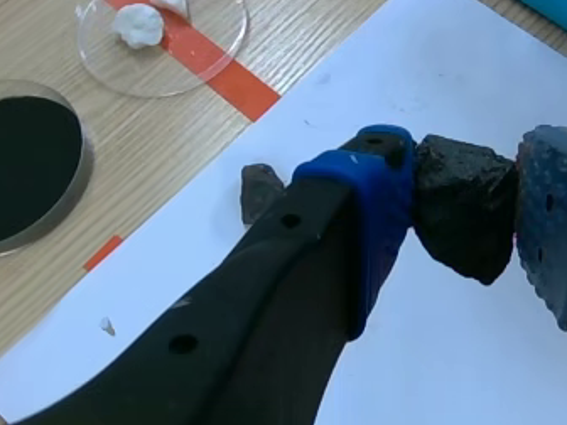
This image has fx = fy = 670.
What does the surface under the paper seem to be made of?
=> Wood or wood-effect laminate
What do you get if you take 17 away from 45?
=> Taking 17 away from 45 leaves 28.
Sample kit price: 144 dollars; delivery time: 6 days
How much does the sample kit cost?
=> The sample kit costs 144 dollars.
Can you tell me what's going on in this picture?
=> A gripper is holding a dark, rock-like chunk over a white sheet, with another dark piece below it and round dishes of black and white material nearby.
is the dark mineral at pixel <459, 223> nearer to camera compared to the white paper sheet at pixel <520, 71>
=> yes
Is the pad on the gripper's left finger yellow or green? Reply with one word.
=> Blue
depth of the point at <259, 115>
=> about 33.7 centimetres
